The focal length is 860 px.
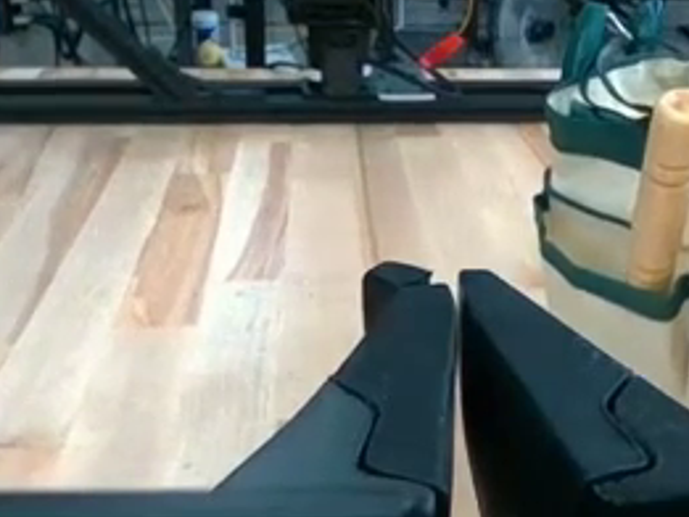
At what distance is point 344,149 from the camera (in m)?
0.684

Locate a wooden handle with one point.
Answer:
(674, 188)

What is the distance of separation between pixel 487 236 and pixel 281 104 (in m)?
0.268

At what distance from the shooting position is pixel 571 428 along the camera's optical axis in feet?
0.222

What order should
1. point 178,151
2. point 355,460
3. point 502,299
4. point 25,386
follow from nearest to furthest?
point 355,460 < point 502,299 < point 25,386 < point 178,151

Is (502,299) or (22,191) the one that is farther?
(22,191)

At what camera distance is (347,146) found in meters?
0.690

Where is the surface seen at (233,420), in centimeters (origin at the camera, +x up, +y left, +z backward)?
(-7.0, 4.8, -38.9)

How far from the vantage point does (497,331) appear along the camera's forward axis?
0.086m

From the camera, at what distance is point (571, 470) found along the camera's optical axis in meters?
0.065

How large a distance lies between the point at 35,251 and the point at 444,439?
501mm

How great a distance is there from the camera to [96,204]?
585mm

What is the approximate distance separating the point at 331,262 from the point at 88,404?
0.573 ft

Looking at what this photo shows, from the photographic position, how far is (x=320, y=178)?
0.630 metres

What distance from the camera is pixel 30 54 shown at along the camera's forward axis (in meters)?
0.861

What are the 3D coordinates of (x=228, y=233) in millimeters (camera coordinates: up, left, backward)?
(17, 73, -552)

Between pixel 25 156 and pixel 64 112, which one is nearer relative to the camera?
pixel 25 156
